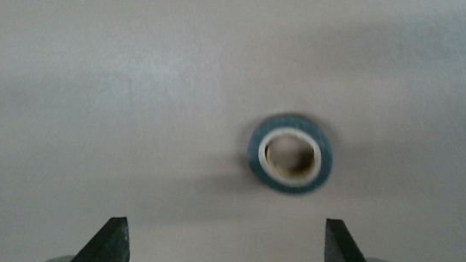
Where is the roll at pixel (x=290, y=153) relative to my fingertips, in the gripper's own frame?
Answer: 0.038 metres to the right, 0.031 metres up, 0.060 metres forward
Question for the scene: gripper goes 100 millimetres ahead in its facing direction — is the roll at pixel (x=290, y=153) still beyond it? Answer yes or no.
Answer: No
